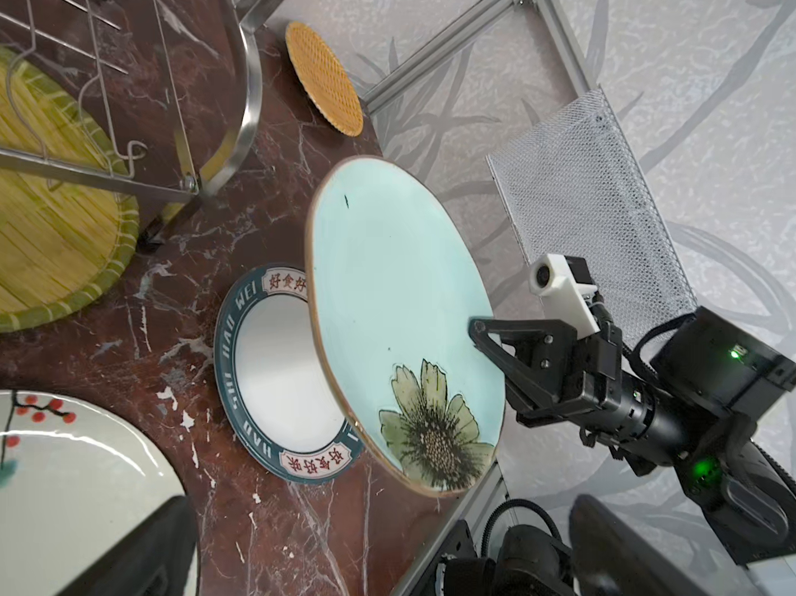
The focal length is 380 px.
To increase the distance from the dish rack located at (247, 12), which vertical direction in the image should the gripper take?
[A] up [B] down
[B] down
Quick one: left or right to back the gripper off from the pale teal plate located at (396, 287)?
[A] left [B] right
[A] left
Should the robot shift its gripper right or left to make more space between the gripper and the dish rack located at (247, 12)?
[A] left [B] right
[B] right
Picture-wise, is the pale teal plate located at (396, 287) up or down from the dish rack located at (247, 12)?
[A] down [B] up
[A] down
